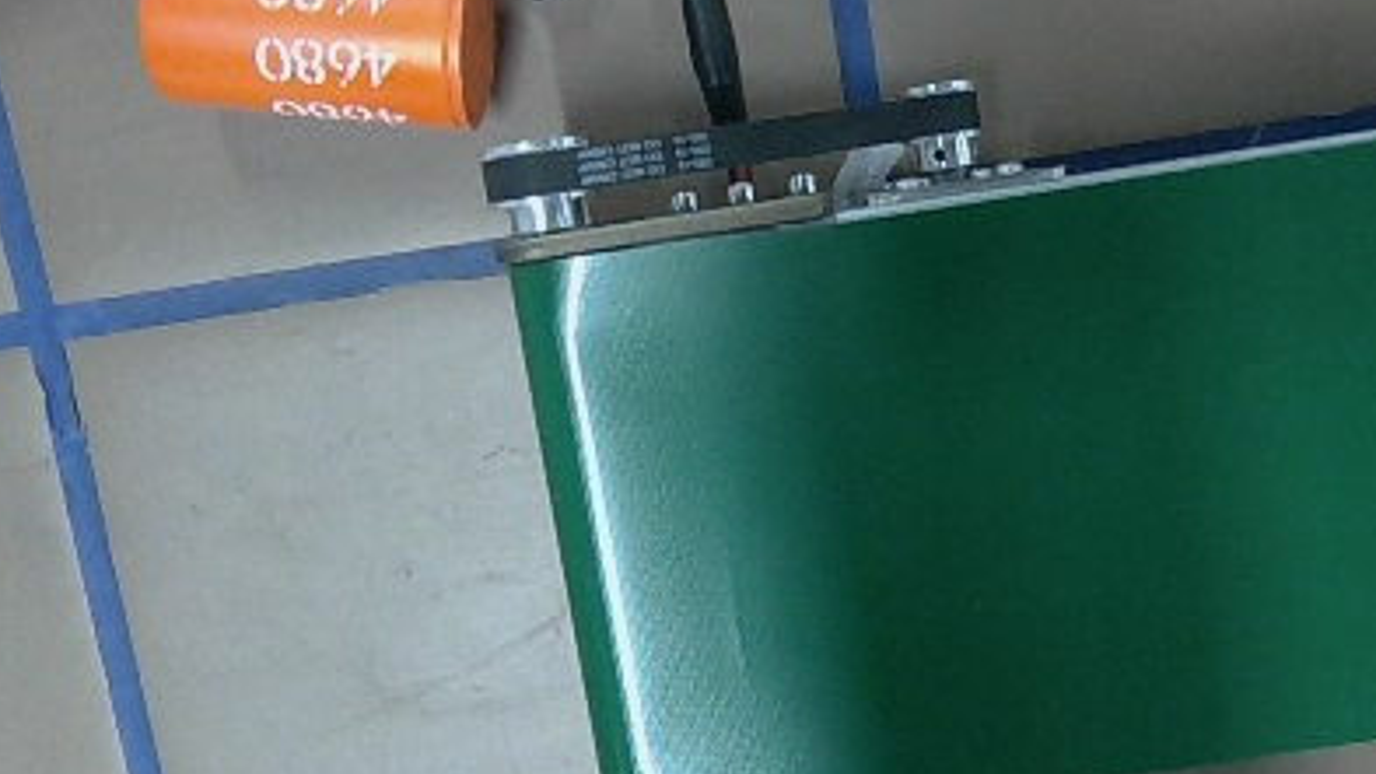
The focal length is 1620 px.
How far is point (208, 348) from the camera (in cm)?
46.0
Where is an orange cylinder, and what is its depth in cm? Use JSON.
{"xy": [260, 19], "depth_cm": 40.0}
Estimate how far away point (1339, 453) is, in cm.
39.4
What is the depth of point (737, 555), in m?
0.40
